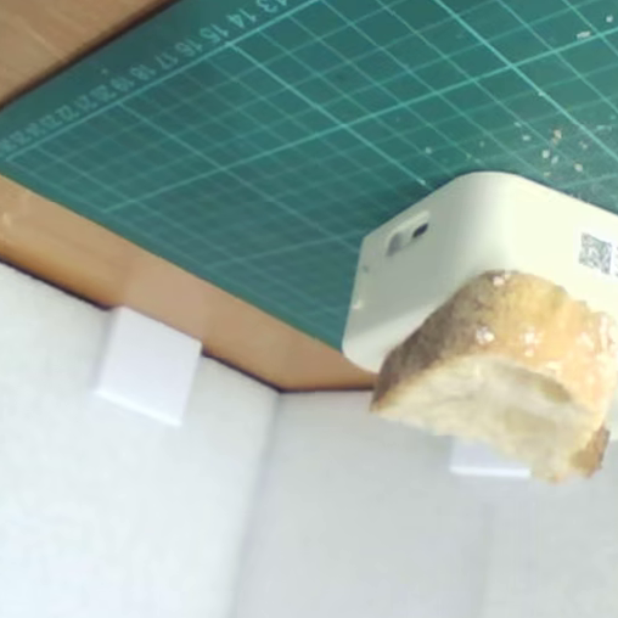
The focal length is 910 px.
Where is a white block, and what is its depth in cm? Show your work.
Pixel: (147, 364)
Opposite edges: (129, 408), (162, 324)
Size in pixels = √((162 - 129)² + (408 - 324)²) = 90 px
Physical size ≈ 6.2 cm
Distance from the camera = focal length × physical size / size in pixels = 910 × 6.2 / 90 = 62.7 cm
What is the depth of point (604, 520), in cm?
48.1
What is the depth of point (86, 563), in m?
0.604
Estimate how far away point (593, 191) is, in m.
0.338
